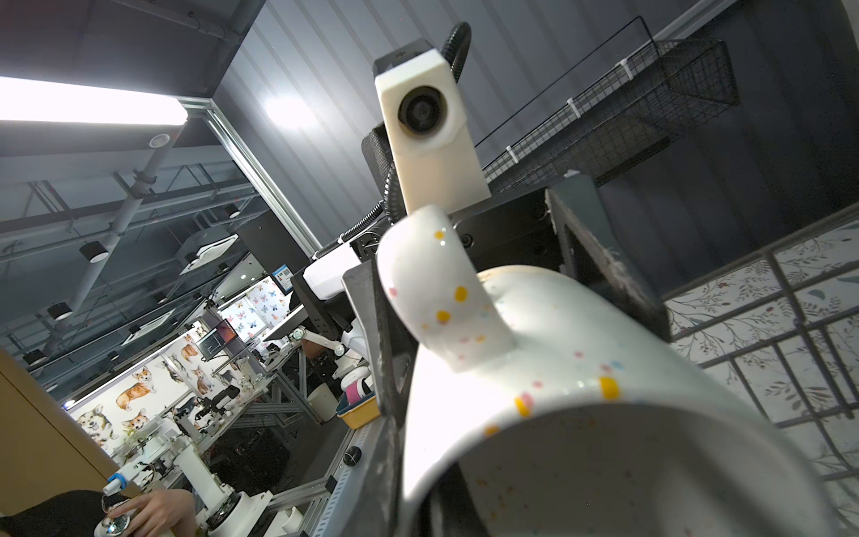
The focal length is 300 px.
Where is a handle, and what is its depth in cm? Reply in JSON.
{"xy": [443, 304], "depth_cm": 5.9}
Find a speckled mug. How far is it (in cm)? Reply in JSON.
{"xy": [541, 381], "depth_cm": 5.6}
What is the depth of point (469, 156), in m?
0.15
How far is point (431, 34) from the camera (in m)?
0.58
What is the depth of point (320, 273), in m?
0.45
